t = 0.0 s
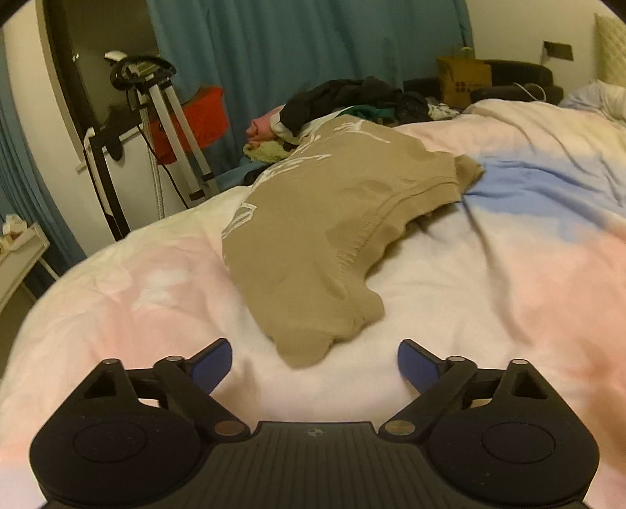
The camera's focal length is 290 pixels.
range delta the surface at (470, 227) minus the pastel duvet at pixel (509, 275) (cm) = 5.2
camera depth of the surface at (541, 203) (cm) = 24.3
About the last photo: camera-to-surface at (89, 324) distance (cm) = 26.6
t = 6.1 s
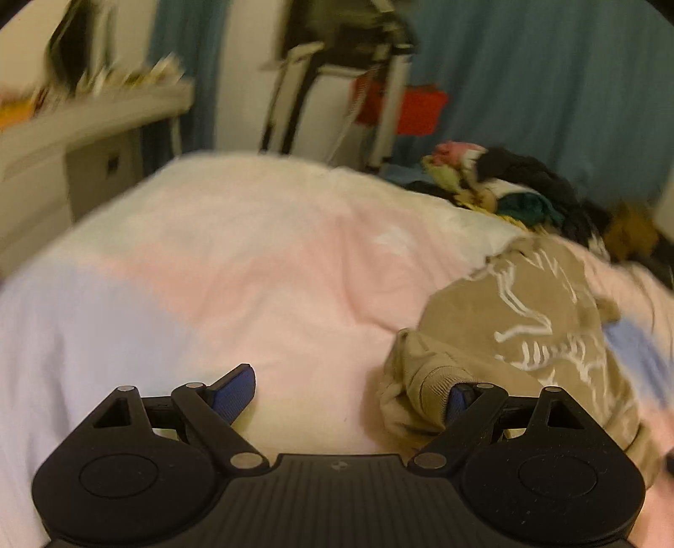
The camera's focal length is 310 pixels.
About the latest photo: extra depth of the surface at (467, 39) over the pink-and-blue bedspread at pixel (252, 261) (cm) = 68.5
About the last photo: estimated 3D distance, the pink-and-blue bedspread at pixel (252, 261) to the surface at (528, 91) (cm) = 152.4
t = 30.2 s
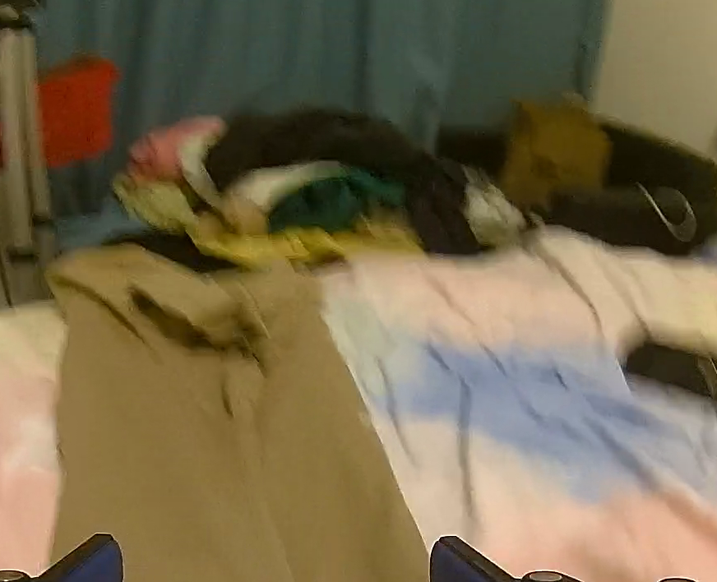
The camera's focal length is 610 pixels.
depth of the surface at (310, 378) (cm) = 45.4
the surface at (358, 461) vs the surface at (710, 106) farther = surface at (710, 106)
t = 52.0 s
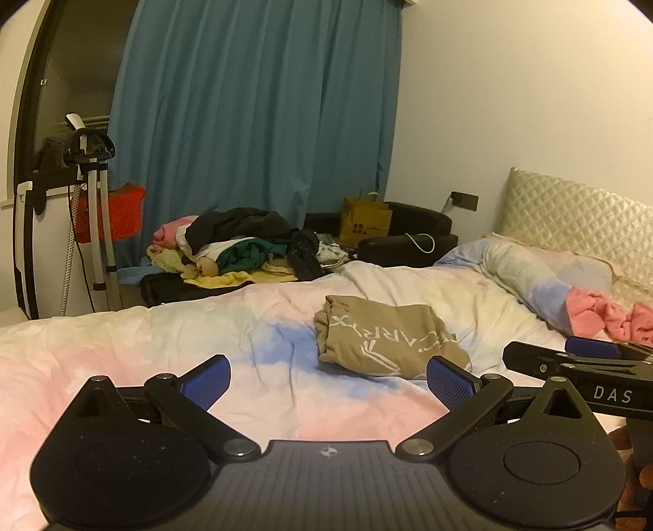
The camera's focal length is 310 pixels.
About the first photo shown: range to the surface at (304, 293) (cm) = 20.0
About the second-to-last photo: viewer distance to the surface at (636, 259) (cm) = 76.7
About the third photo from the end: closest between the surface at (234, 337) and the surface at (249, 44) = surface at (234, 337)
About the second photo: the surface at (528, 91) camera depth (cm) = 104.7
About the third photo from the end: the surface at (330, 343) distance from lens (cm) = 23.5
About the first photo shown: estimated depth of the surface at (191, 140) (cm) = 90.7
